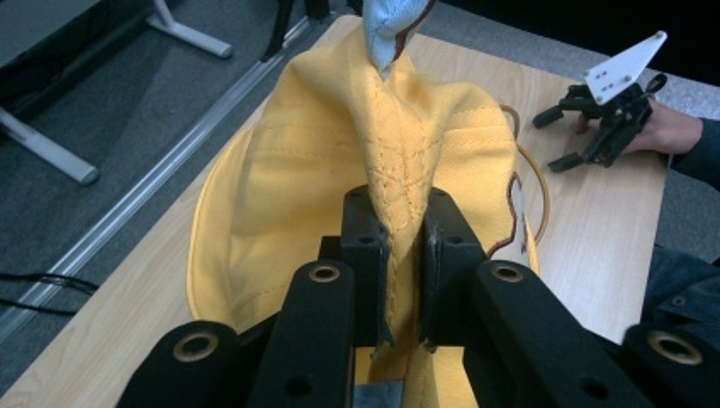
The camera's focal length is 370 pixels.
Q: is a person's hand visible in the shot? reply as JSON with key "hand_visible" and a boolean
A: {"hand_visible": true}
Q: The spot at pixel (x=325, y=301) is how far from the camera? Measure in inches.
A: Close to 2.6 inches.
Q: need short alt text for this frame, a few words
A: Gripper pinching yellow fabric over a table
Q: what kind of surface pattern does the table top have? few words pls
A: light wood grain
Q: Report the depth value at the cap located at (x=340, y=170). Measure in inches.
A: Looks like 5.7 inches.
